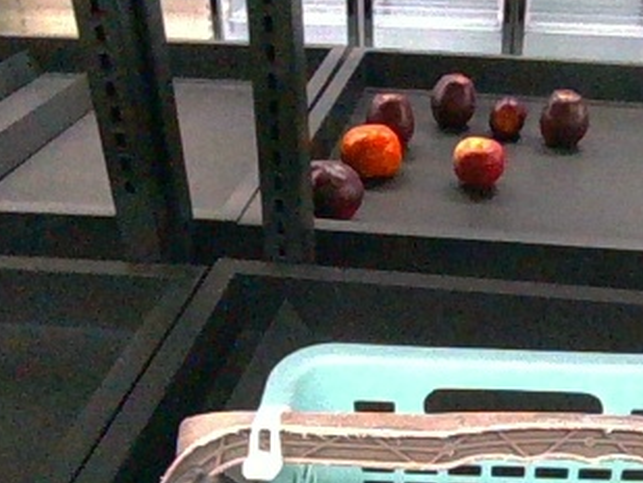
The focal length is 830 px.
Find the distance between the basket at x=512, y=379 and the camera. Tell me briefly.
I'd estimate 18.7 inches.
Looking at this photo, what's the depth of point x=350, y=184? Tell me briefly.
41.9 inches.
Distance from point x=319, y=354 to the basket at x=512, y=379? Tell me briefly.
My estimate is 4.5 inches.
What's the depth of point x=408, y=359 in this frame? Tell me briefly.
That's 19.1 inches.
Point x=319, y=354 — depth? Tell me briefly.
Looks like 19.3 inches.
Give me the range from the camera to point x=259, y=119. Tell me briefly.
About 31.4 inches.
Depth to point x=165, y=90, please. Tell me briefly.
It's roughly 33.5 inches from the lens.
